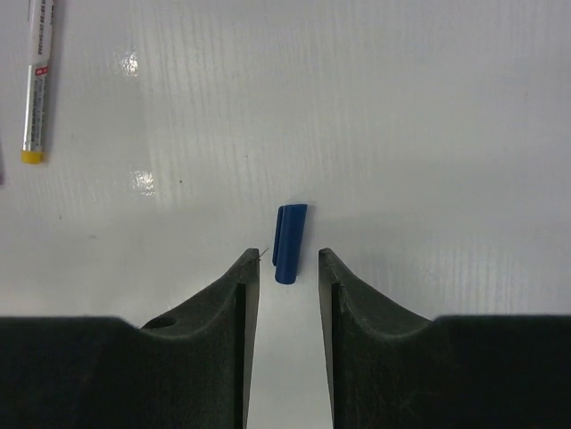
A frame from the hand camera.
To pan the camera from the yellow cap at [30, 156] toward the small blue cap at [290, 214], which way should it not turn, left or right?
Left.
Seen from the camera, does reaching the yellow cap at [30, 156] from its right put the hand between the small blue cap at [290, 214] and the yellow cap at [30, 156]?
Yes.
